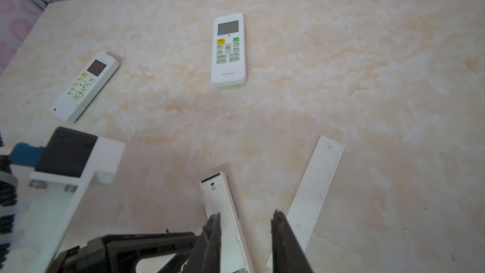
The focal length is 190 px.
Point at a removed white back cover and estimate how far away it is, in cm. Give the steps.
Location: (303, 214)
Endpoints: (299, 188), (324, 198)
Span in pixels = sqrt((324 - 299)**2 + (198 - 188)**2) = 27 px
Actual span ~ 2.9 cm
Distance from the camera = focal length * actual span / span in pixels = 190 * 2.9 / 27 = 20.4 cm
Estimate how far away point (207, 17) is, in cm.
37.1
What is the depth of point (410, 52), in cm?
26.3
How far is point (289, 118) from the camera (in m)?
0.260
